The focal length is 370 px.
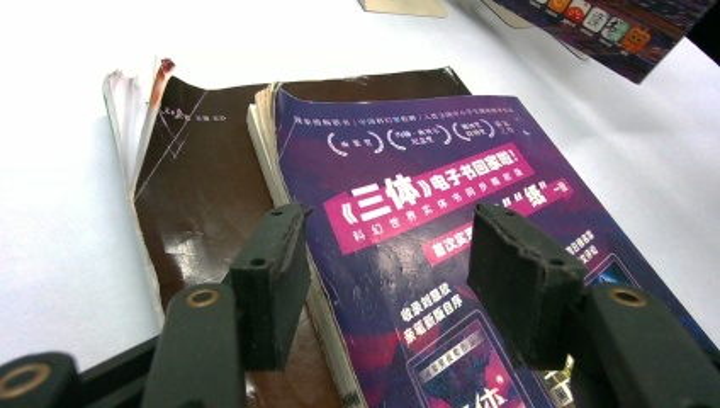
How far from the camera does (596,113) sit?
0.31 meters

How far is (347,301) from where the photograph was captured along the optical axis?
13.3 cm

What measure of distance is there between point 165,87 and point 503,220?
0.13 metres

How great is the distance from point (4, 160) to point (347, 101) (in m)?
0.15

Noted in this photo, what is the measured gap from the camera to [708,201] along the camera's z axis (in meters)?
0.28

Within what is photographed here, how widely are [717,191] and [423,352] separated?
1.043 feet

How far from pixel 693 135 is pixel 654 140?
6.8cm

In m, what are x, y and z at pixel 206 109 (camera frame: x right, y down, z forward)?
(-0.072, -0.044, 0.171)

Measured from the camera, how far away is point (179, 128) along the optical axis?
0.16 metres

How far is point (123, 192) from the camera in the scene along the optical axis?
145mm

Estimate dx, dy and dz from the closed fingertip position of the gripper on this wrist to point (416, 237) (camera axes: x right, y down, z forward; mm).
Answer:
(16, 7, 49)

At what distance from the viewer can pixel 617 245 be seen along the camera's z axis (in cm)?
20.1

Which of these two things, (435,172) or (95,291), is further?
(435,172)

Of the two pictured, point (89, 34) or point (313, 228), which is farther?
point (89, 34)

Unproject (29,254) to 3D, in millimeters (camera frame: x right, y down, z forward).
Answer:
(-111, 17, 123)

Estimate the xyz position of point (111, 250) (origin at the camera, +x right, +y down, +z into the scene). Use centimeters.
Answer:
(-9.0, 1.7, 13.2)

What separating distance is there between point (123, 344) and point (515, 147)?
0.21m

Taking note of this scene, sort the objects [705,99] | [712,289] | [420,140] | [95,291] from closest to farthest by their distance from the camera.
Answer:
[95,291] < [420,140] < [712,289] < [705,99]

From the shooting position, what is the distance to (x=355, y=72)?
0.23m

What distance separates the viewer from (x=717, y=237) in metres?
0.26

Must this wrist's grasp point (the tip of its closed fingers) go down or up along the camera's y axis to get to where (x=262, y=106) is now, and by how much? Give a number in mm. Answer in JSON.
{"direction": "up", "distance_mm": 50}

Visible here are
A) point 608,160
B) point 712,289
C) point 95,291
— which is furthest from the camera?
point 608,160

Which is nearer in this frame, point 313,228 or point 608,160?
point 313,228

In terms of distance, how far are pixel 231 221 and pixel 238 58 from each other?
0.11m

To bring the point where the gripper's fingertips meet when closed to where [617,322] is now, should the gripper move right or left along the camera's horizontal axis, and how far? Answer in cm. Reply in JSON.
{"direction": "right", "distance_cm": 3.1}

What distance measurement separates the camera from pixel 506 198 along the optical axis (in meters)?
0.19

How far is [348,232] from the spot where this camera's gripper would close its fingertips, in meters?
0.04
